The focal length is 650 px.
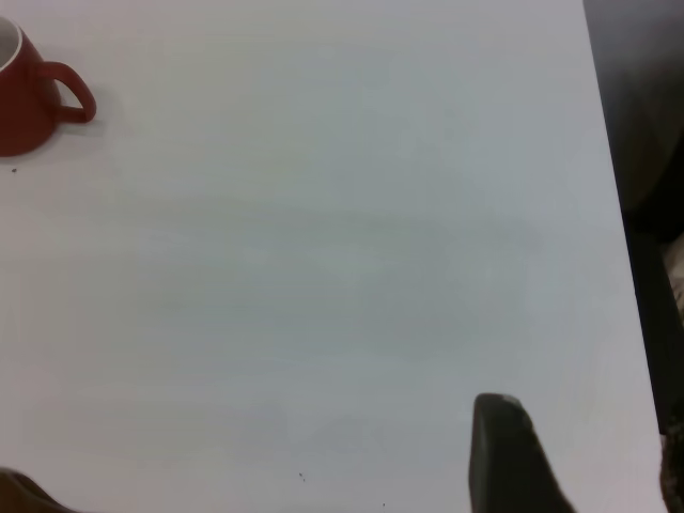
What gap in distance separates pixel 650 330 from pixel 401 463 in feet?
1.388

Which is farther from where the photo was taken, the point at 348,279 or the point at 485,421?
the point at 348,279

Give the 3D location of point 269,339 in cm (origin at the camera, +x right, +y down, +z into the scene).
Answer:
(-5.0, 5.9, 49.2)

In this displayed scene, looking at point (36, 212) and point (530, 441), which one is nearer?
point (530, 441)

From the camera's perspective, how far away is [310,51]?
62.6 cm

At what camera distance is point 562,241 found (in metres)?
0.543

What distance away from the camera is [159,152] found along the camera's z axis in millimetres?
566

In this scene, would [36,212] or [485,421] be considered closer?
[485,421]

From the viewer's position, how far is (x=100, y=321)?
19.43 inches

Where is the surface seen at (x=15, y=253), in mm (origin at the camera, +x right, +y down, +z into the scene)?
(-252, -6, 516)

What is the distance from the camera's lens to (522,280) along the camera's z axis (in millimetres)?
524

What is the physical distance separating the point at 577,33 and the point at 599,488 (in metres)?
0.436

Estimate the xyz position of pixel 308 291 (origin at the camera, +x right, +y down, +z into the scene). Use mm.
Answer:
(-22, 23, 512)

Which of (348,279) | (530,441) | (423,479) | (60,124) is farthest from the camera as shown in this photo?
(60,124)

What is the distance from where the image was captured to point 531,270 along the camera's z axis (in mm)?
528

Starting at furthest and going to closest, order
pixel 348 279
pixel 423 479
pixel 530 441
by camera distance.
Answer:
pixel 348 279, pixel 423 479, pixel 530 441

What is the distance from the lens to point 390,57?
628 millimetres

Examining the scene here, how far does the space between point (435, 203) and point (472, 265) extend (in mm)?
64

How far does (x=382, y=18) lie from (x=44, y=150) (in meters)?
0.341

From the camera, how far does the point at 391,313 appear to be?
50.6 centimetres

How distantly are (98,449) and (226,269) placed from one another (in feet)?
0.520

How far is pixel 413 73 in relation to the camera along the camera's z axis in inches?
24.39

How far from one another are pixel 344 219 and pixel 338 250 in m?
0.030
